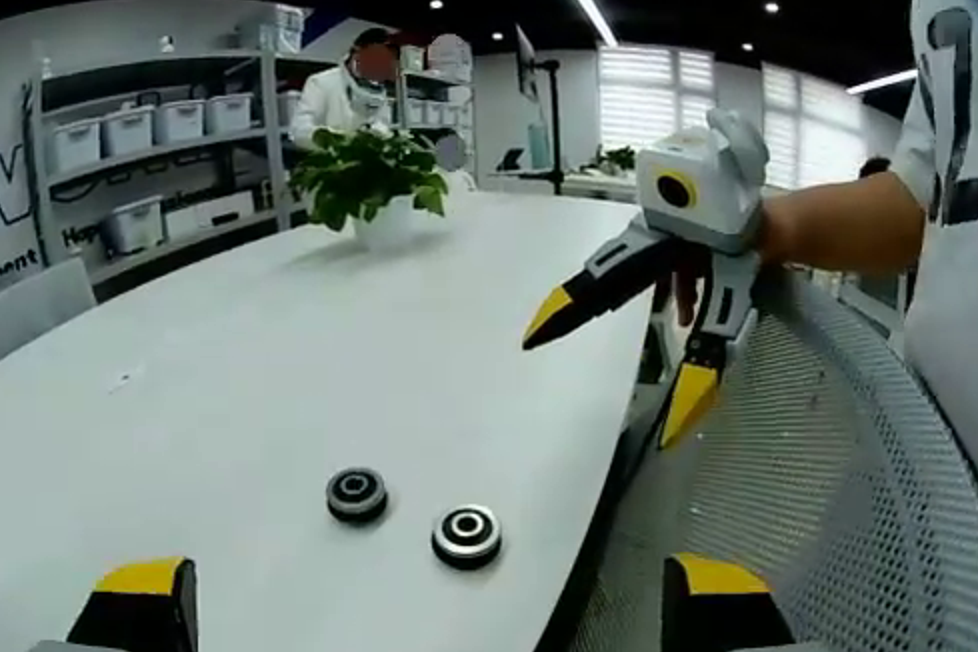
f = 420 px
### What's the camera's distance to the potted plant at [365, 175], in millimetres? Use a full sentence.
Looking through the camera, the potted plant at [365, 175] is about 824 millimetres away.

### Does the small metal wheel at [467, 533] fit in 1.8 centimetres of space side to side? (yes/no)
no

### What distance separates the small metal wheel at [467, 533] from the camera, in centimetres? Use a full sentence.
Measured from the camera, the small metal wheel at [467, 533] is 24.5 centimetres away.

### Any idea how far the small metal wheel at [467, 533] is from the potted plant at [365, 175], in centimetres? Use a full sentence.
The potted plant at [365, 175] lies at a distance from the small metal wheel at [467, 533] of about 80.1 centimetres.

